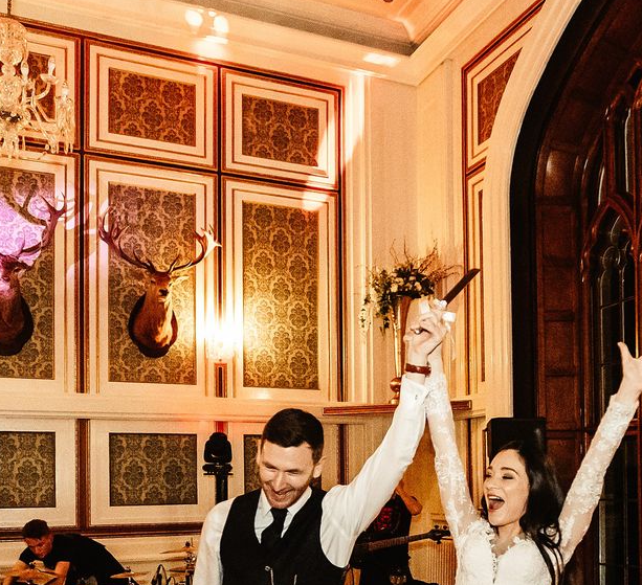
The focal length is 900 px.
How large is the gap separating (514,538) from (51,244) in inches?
199

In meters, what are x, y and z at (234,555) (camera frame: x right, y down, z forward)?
(-0.24, 0.72, 2.47)

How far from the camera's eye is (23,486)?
6593 millimetres

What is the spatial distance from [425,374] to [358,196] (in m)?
5.89

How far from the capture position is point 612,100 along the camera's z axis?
20.7 feet

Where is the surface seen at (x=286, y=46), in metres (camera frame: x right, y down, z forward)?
(-0.30, -2.15, 7.84)

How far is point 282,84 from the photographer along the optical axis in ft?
26.3

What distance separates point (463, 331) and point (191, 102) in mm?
2991

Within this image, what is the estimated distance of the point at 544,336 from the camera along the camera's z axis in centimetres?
658

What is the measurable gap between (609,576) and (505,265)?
2.28 meters

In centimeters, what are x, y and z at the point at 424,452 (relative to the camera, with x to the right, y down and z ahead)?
(84, 130, 730)

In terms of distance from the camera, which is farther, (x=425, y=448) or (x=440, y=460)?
(x=425, y=448)

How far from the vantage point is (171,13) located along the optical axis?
7.38m

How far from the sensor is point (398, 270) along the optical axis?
749 cm

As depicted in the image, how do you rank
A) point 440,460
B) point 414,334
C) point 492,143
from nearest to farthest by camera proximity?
point 414,334 < point 440,460 < point 492,143

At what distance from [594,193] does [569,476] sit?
2.04m

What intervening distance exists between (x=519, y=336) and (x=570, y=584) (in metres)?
3.86

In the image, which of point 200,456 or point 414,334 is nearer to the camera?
point 414,334

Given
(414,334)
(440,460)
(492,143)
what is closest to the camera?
(414,334)

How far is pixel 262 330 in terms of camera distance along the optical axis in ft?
25.2

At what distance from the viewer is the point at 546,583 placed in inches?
111

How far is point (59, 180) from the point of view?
23.1 ft

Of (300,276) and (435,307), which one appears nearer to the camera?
(435,307)
